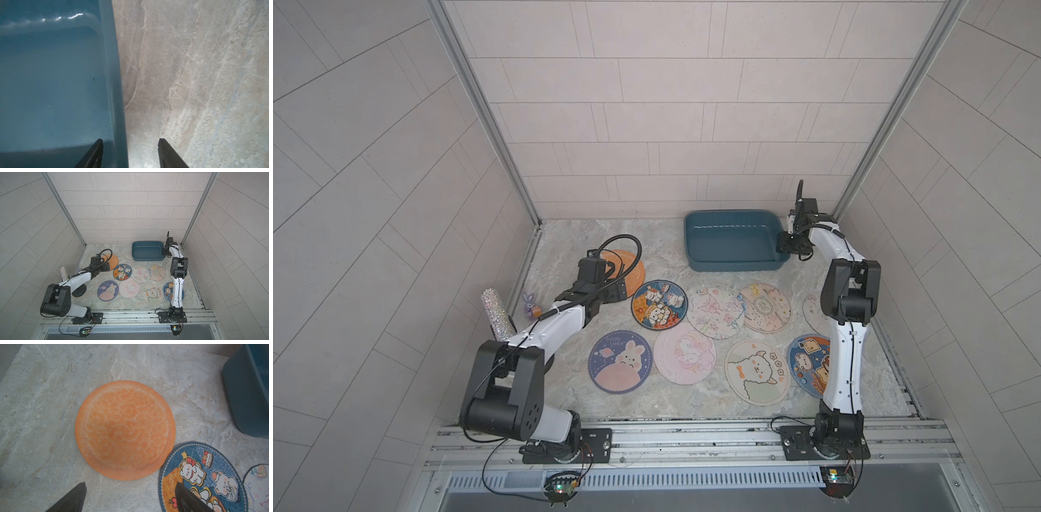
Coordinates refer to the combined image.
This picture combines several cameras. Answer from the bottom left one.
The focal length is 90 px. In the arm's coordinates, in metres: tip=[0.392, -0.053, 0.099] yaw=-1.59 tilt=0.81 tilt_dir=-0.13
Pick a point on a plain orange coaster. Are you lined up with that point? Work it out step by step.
Plain orange coaster: pixel (124, 429)
Going straight down, the gripper lands at: (127, 475)
Error right in the picture: about -0.006 m
Error up in the picture: about 0.080 m
Picture right, in the arm's axes = (cos(yaw), sin(yaw)) = (cos(-1.59), sin(-1.59)) = (-0.019, -1.000)
Picture up, in the arm's axes = (-sin(yaw), cos(yaw)) = (1.000, -0.019)
Move = error right * picture right + error up * picture up = -0.006 * (-0.019, -1.000) + 0.080 * (1.000, -0.019) = (0.080, 0.004) m
Target = tip + move = (0.392, -0.053) + (0.080, 0.004) = (0.472, -0.049) m
Length of the move = sqrt(0.080^2 + 0.004^2) = 0.080 m
Lined up (within 0.02 m)? 0.080 >= 0.02, so no
